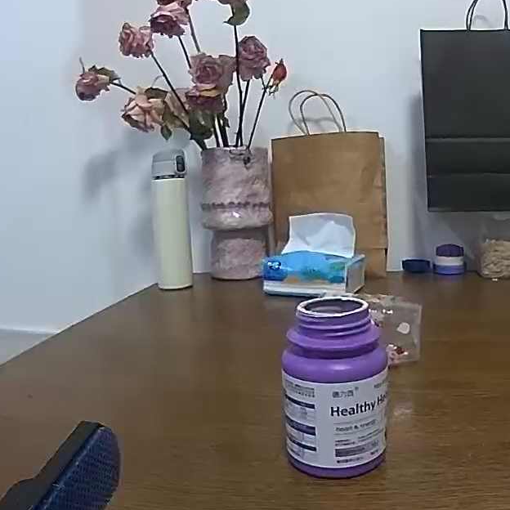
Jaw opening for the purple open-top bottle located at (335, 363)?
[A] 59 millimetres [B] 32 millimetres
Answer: A
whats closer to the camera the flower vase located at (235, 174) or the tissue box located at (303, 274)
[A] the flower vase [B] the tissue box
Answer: B
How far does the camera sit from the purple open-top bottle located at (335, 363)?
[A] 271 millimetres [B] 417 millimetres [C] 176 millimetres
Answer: A
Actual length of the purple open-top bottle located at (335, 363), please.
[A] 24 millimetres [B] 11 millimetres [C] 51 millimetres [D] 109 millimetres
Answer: D
